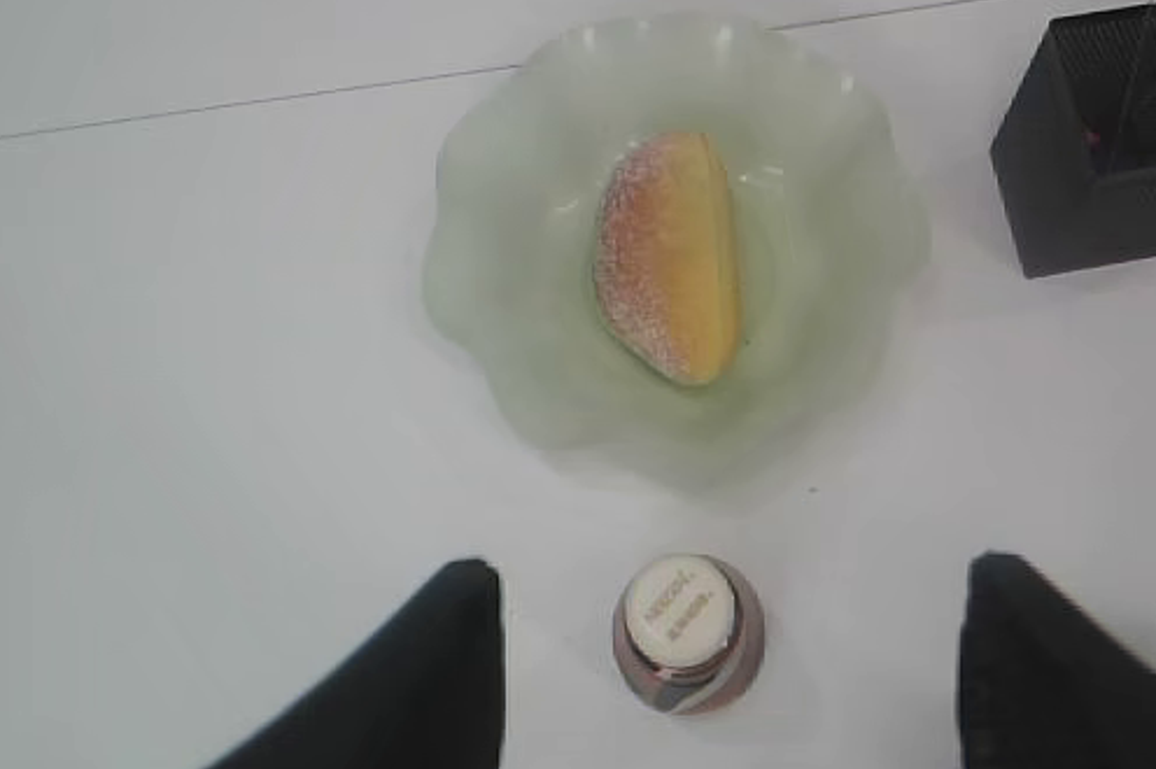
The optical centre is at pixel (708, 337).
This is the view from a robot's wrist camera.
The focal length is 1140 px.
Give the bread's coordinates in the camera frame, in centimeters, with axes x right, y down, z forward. (-1.9, -4.3, 48.5)
